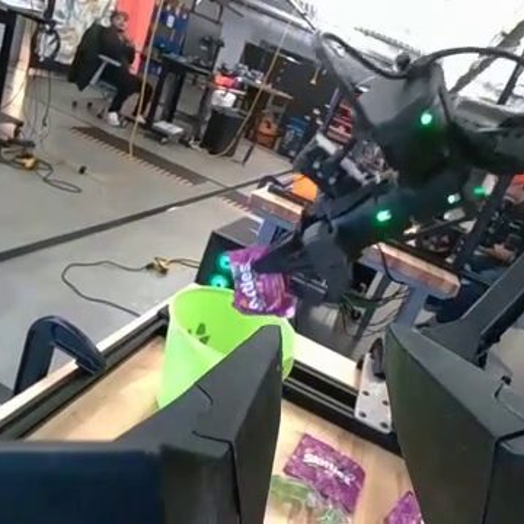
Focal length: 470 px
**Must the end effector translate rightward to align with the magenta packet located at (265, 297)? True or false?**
False

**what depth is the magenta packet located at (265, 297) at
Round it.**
19 inches

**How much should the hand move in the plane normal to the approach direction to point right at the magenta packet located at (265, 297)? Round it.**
Left 2 inches, down 5 inches

